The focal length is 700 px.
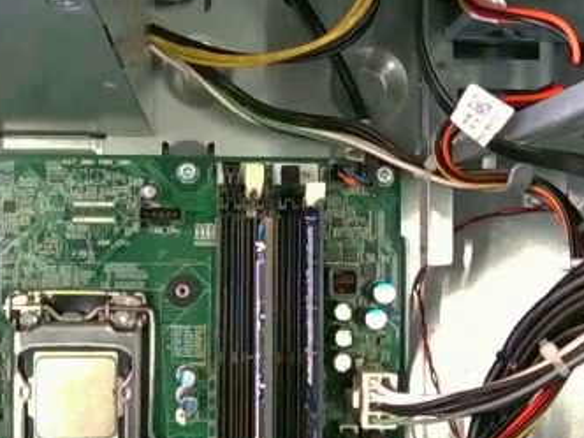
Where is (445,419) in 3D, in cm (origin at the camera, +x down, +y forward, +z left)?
(6.2, 21.8, -4.7)

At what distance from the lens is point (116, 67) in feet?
0.563

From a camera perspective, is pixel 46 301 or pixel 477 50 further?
pixel 477 50

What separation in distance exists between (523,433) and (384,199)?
0.095 m

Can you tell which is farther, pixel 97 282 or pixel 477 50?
pixel 477 50

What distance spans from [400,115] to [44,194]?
139 mm

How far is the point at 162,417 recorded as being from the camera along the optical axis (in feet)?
0.814

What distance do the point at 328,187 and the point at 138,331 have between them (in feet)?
0.285

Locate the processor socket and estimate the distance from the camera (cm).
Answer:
(80, 403), 24.0 cm

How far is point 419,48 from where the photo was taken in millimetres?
209

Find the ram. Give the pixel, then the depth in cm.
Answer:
[294,347], 24.4 cm

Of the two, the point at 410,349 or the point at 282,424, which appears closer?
the point at 282,424

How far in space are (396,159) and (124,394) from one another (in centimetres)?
12.9

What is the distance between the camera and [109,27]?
14.8 centimetres

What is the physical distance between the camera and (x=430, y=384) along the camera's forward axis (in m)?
0.274

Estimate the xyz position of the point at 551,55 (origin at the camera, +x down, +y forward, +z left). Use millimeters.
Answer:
(-63, 281, -99)

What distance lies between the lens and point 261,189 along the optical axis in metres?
0.243

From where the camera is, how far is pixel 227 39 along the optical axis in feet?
0.893

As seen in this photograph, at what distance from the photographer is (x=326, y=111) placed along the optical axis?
275mm
